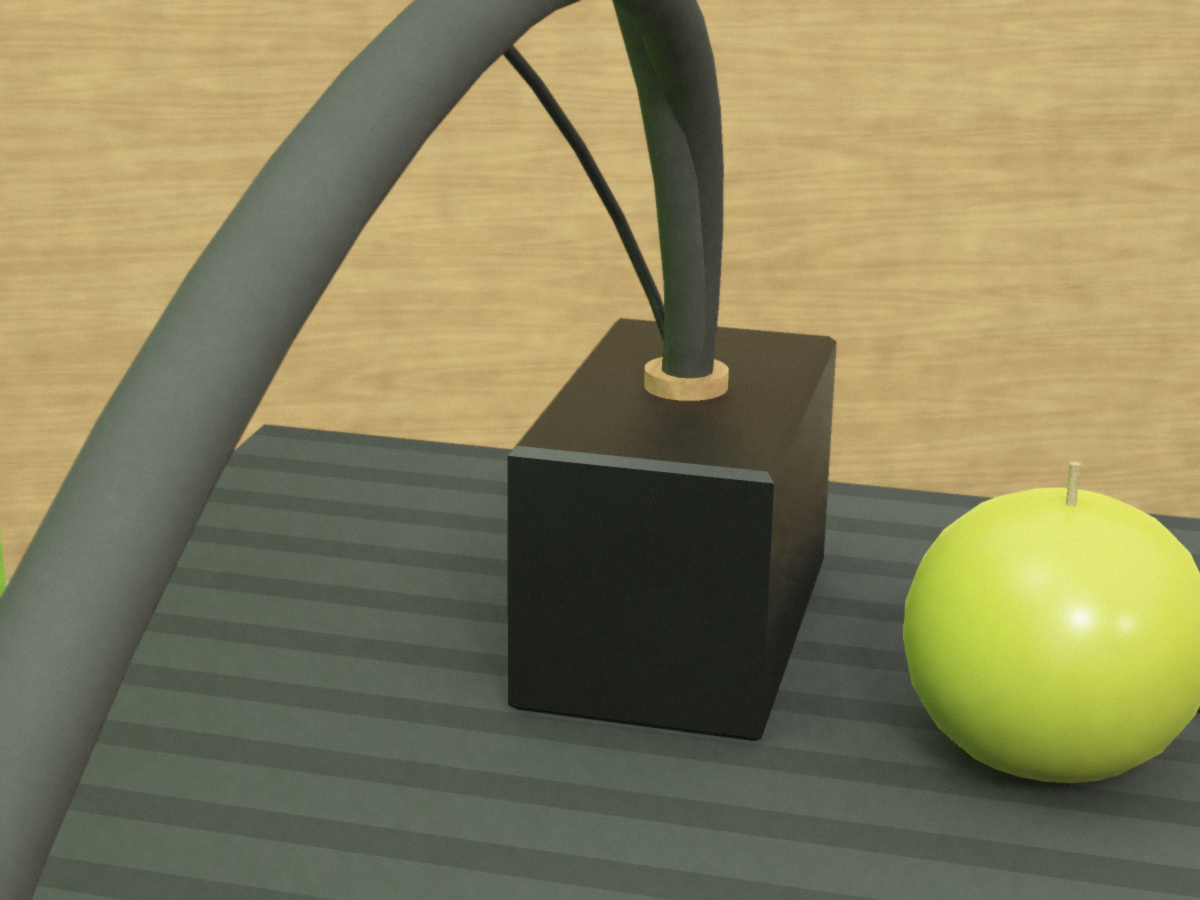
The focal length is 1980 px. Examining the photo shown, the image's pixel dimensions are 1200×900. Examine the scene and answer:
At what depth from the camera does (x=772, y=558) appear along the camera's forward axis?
0.472 metres

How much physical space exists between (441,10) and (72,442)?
7.542 feet

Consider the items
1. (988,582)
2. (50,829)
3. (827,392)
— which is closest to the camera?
(50,829)

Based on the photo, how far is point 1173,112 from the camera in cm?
253.1

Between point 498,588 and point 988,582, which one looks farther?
point 498,588

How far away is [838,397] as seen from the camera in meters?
2.604

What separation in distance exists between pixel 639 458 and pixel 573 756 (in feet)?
0.246

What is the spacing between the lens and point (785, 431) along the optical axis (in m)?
0.488

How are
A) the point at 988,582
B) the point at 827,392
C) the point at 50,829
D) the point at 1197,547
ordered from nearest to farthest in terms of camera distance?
the point at 50,829, the point at 988,582, the point at 827,392, the point at 1197,547

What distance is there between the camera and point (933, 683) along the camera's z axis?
45.8 centimetres

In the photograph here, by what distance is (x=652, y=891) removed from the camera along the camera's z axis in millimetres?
427

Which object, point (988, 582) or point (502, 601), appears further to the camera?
point (502, 601)

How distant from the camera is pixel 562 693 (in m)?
0.495

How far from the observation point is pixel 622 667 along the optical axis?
488mm

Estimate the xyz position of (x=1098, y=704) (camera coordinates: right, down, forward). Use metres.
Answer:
(0.110, 0.056, 0.438)

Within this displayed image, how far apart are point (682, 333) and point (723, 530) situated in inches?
2.26

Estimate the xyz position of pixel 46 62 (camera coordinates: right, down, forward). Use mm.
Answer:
(-643, -450, 2302)

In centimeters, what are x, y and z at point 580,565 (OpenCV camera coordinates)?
(-0.5, 2.8, 48.1)

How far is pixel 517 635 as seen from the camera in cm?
49.2

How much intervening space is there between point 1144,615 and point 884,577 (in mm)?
146

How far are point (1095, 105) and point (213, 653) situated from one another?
7.120 ft

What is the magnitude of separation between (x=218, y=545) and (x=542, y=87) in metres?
0.191
